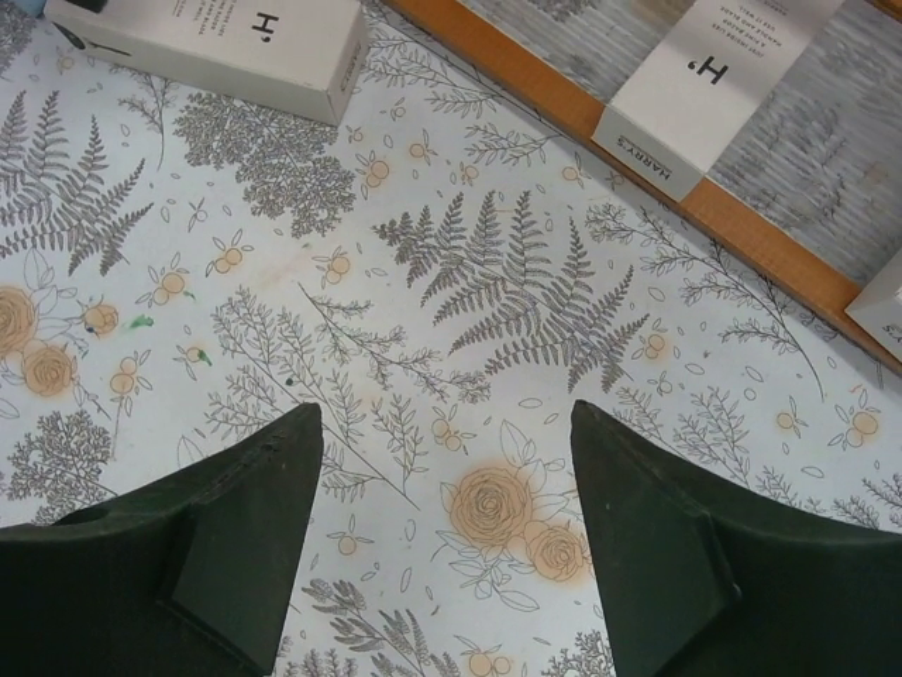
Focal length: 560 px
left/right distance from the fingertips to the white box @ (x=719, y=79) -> right by 0.126 metres
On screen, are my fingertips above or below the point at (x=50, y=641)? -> above
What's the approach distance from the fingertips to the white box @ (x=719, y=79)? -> about 0.178 metres
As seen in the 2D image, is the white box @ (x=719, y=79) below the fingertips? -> no
